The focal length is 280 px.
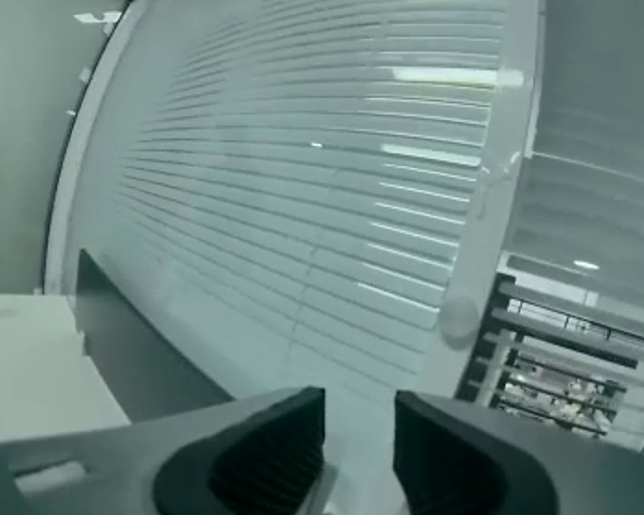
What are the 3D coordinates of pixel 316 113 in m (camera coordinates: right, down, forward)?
(-0.010, -0.175, 0.317)

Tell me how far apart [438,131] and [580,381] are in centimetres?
25.5

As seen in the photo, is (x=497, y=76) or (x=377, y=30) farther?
(x=377, y=30)

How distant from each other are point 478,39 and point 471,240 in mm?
219

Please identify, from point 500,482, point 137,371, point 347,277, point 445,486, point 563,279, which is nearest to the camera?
point 500,482

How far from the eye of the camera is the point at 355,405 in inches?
10.13

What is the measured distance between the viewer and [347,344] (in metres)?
0.268

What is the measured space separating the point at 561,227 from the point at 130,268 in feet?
2.256

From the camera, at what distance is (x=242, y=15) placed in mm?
427

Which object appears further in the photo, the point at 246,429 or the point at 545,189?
the point at 545,189

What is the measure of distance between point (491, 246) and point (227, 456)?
0.207 m

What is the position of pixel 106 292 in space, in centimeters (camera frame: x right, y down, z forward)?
(-45.0, 7.3, 51.3)

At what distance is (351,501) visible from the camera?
0.796 feet

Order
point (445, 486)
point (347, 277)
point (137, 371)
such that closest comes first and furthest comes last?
1. point (445, 486)
2. point (347, 277)
3. point (137, 371)

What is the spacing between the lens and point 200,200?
0.421 m

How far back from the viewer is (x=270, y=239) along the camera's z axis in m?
0.336

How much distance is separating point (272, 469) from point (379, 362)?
0.633 feet

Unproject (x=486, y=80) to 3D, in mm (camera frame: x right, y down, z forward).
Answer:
(152, -170, 209)

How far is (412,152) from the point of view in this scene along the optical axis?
0.816 feet

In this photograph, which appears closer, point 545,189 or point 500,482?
point 500,482

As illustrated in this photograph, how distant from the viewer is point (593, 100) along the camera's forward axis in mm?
158

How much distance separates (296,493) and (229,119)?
18.10 inches

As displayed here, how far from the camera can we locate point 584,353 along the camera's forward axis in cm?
15.9
